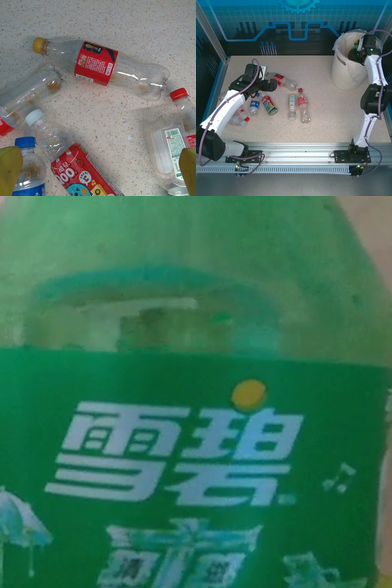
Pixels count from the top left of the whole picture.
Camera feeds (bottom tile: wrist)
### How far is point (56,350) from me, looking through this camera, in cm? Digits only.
5.9

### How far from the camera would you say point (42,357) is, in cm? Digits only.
5.9

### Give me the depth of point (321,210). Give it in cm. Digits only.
7.2

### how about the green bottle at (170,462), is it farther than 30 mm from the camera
yep

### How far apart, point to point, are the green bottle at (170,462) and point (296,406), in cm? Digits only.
1.4

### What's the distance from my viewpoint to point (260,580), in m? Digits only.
0.061

